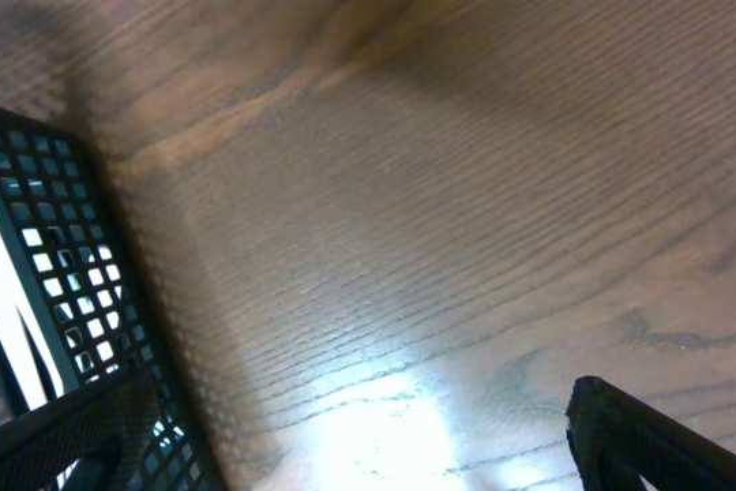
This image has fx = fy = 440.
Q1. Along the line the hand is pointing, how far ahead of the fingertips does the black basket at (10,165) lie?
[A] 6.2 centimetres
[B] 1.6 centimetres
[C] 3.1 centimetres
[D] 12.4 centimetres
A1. [D] 12.4 centimetres

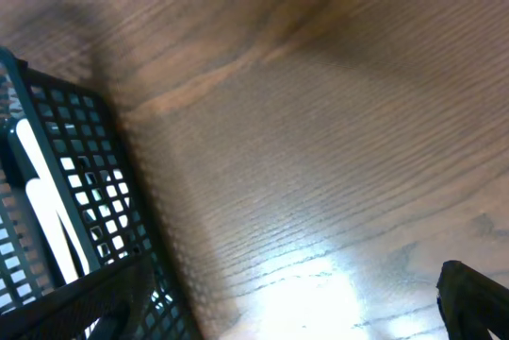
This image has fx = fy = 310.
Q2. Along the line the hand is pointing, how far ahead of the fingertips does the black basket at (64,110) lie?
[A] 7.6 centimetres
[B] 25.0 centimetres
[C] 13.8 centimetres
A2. [C] 13.8 centimetres

